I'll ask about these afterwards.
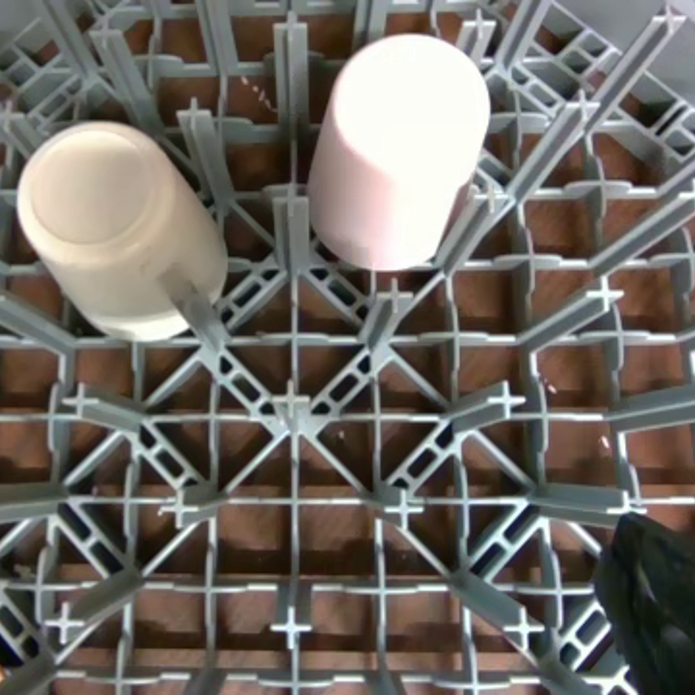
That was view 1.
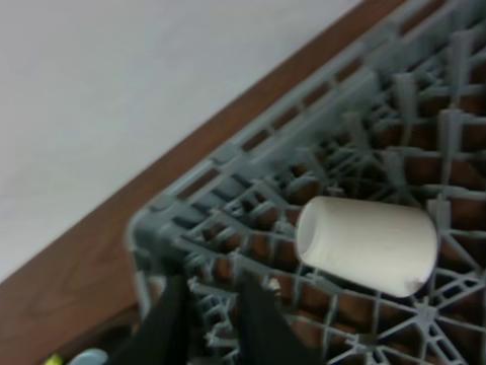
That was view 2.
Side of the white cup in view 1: left.
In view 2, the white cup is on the right.
